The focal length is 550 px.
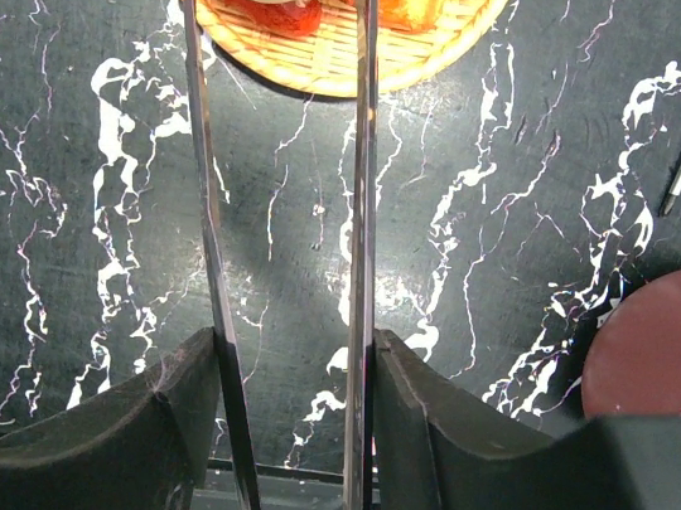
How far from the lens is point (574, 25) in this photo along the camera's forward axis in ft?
0.993

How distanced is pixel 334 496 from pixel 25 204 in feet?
0.831

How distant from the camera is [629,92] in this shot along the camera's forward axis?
1.039 feet

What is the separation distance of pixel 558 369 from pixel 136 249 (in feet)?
0.879

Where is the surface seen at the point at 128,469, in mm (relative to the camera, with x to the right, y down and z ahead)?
(-28, 28, 70)

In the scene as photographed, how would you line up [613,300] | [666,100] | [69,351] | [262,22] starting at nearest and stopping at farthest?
1. [262,22]
2. [69,351]
3. [666,100]
4. [613,300]

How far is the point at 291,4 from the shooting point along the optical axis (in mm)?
243

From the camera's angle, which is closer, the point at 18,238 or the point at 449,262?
the point at 18,238

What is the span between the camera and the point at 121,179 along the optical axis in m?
0.282

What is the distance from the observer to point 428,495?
67 mm

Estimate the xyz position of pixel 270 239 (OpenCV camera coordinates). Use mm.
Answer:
(-39, -8, 303)

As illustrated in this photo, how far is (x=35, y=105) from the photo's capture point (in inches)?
10.53

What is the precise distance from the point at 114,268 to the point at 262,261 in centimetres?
8.1

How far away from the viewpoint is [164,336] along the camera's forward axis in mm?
305

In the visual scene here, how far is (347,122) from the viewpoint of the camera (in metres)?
0.295

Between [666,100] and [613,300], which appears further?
[613,300]

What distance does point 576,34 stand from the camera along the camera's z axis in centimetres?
30.4

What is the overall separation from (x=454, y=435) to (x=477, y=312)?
0.267 meters

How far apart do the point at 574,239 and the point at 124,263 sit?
0.261 metres

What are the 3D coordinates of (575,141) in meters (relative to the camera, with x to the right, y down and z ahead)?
(0.134, -0.064, 0.318)

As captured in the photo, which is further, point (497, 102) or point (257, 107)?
point (497, 102)

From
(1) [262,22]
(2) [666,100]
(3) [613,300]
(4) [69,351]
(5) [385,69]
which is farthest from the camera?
(3) [613,300]

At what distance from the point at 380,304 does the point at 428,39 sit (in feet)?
0.474
